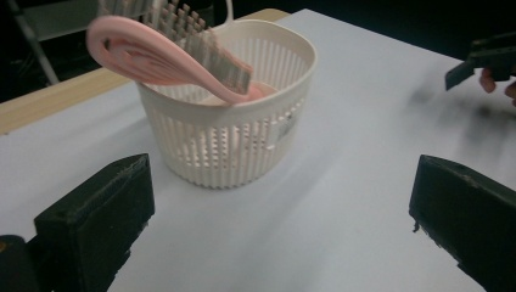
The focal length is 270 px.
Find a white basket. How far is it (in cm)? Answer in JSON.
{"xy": [224, 142], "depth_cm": 20.7}
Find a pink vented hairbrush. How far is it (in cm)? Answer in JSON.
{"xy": [167, 52], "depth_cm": 12.3}
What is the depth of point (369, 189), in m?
0.267
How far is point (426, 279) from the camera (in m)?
0.208
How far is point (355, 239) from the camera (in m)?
0.228
